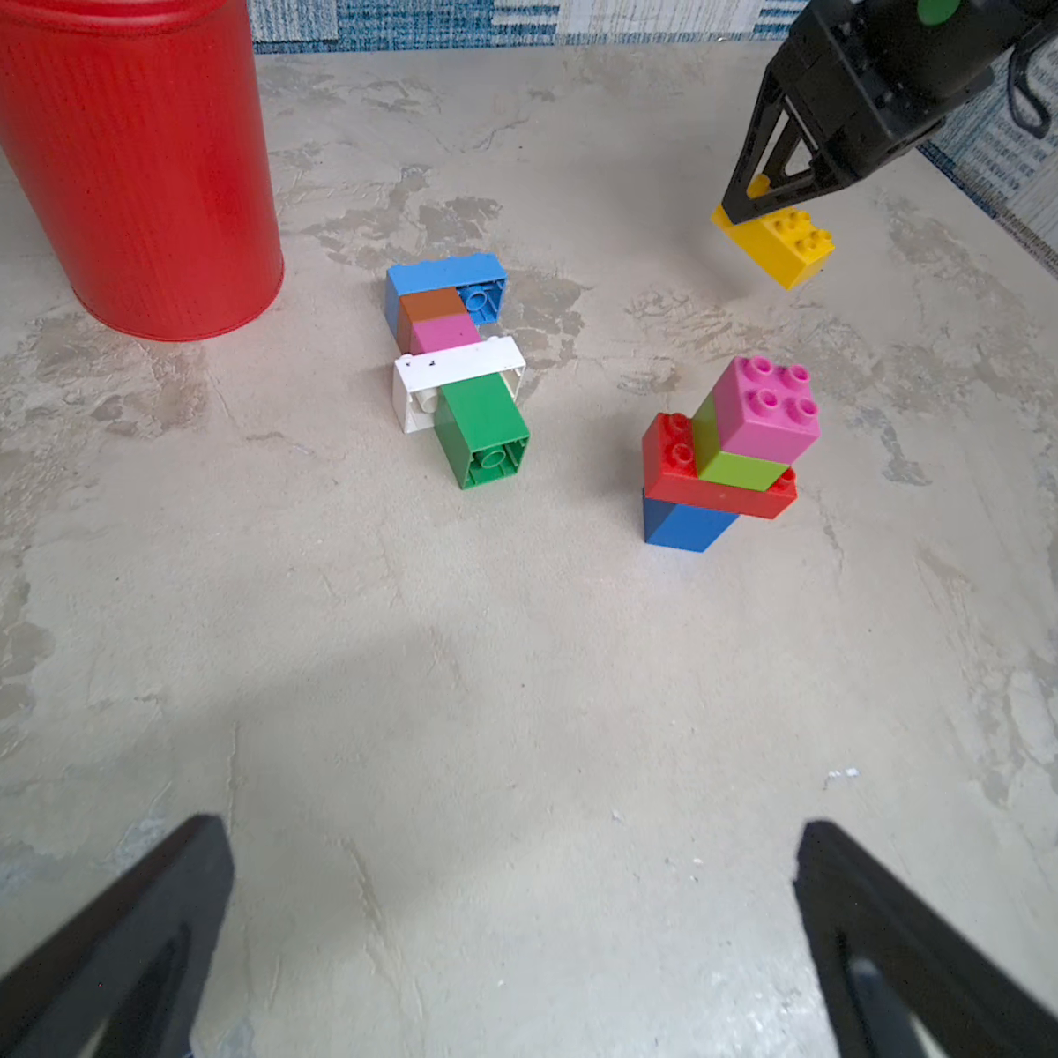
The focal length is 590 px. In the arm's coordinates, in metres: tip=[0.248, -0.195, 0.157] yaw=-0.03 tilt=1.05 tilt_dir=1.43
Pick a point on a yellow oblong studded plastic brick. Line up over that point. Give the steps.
Yellow oblong studded plastic brick: pixel (784, 242)
Where the gripper would land: (442, 887)
Error right in the image: about 0.176 m
Error up in the image: about 0.310 m
Image right, in the arm's axes = (cos(yaw), sin(yaw)) = (cos(-0.03), sin(-0.03)) = (1.000, -0.030)
Image up, in the arm's axes = (-sin(yaw), cos(yaw)) = (0.030, 1.000)
Move = error right * image right + error up * image up = 0.176 * (1.000, -0.030) + 0.310 * (0.030, 1.000) = (0.185, 0.305) m
Target = tip + move = (0.248, -0.195) + (0.185, 0.305) = (0.433, 0.110) m
Length of the move = sqrt(0.185^2 + 0.305^2) = 0.357 m
Lined up before the move (within 0.02 m)? 0.357 >= 0.02, so no
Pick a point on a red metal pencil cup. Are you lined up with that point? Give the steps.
Red metal pencil cup: pixel (120, 165)
Where the gripper would land: (442, 887)
Error right in the image: about -0.151 m
Error up in the image: about 0.223 m
Image right, in the arm's axes = (cos(yaw), sin(yaw)) = (cos(-0.03), sin(-0.03)) = (1.000, -0.030)
Image up, in the arm's axes = (-sin(yaw), cos(yaw)) = (0.030, 1.000)
Move = error right * image right + error up * image up = -0.151 * (1.000, -0.030) + 0.223 * (0.030, 1.000) = (-0.144, 0.228) m
Target = tip + move = (0.248, -0.195) + (-0.144, 0.228) = (0.104, 0.033) m
Length of the move = sqrt((-0.144)^2 + 0.228^2) = 0.270 m
Lined up (within 0.02 m)? 0.270 >= 0.02, so no
